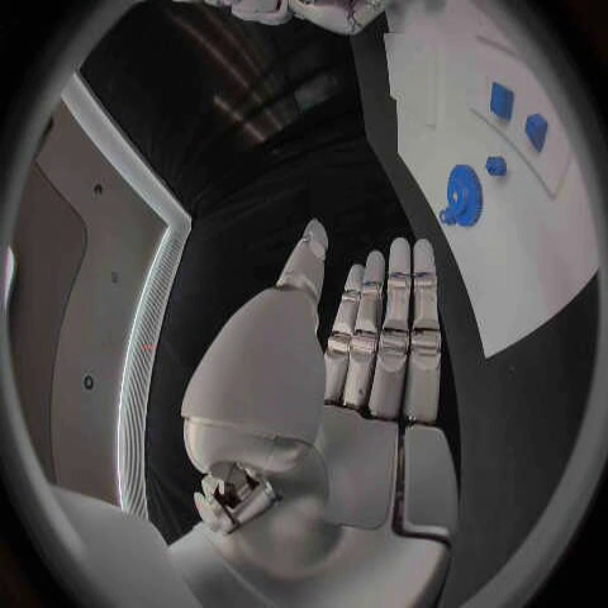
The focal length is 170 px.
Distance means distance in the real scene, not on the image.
**What is the direct line distance between the spot at (397, 126) and the spot at (329, 188)? Reply in plain English.**
The estimated distance from the spot at (329, 188) to the spot at (397, 126) is 53.3 centimetres.

**Please identify which of the spot at (217, 212) and the spot at (317, 128) is nearest the camera. Reply in plain English.**
Looking at the spot at (217, 212) and the spot at (317, 128), what sits nearer the lens is the spot at (317, 128).

**Give me the range from the camera to the spot at (329, 188). Reply in plain English.**
The distance from the camera to the spot at (329, 188) is 75.6 centimetres.

**Guess how far the spot at (231, 210) is from the lens. Reply in plain English.**
Looking through the camera, the spot at (231, 210) is about 113.8 centimetres away.

**What's the camera's distance to the spot at (281, 215)? Reply in plain English.**
In this image, the depth of the spot at (281, 215) is roughly 85.6 centimetres.

**camera to the spot at (205, 324) distance pls
Reply in plain English.**
From where the picture was taken, the spot at (205, 324) is about 93.9 centimetres away.

**Where along the depth axis is the spot at (397, 126), counting from the camera? Reply in plain English.**
The range from the camera to the spot at (397, 126) is 25.1 centimetres.

